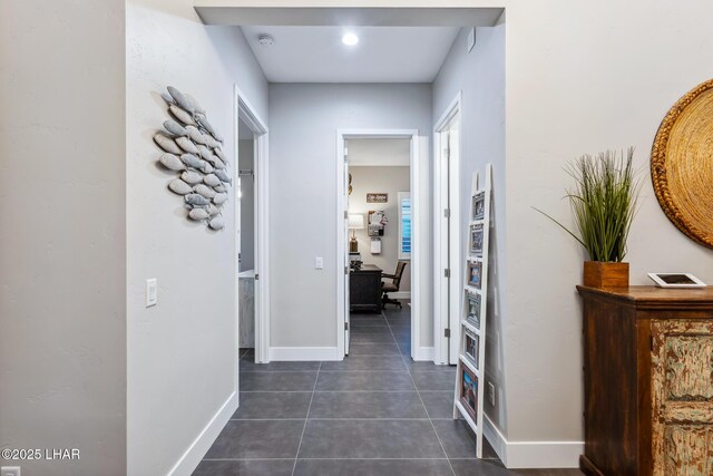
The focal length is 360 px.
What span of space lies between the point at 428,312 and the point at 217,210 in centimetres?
240

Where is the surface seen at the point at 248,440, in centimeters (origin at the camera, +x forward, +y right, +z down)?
(223, -67, 126)

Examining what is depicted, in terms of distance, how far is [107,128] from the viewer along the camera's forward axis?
4.45 feet

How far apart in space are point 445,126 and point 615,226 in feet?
6.27

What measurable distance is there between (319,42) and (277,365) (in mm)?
2988

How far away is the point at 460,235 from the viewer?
2.98 meters

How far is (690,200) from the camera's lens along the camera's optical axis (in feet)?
6.35

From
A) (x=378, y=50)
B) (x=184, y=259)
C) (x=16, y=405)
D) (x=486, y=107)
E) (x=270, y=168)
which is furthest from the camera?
(x=270, y=168)

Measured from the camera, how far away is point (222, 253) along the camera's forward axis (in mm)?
2395

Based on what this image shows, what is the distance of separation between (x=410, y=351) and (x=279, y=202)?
2.17 meters

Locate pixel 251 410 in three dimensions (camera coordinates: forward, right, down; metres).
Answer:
(2.63, -0.77, 1.27)

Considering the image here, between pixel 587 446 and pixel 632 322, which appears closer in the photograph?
pixel 632 322

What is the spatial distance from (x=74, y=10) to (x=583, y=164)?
2.45 metres

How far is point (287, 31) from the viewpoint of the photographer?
2.82 m

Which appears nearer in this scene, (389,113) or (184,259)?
(184,259)

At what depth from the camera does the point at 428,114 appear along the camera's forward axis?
3738 mm

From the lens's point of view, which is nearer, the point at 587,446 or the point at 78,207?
the point at 78,207

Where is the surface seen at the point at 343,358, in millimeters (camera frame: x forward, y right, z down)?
(3740, -134, 1258)

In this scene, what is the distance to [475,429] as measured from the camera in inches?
84.0

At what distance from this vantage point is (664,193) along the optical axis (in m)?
1.94

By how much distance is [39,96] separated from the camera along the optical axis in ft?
4.45

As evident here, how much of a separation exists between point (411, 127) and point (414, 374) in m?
2.45

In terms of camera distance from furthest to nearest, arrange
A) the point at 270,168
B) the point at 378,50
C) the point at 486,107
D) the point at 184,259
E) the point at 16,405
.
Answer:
the point at 270,168 > the point at 378,50 > the point at 486,107 > the point at 184,259 > the point at 16,405
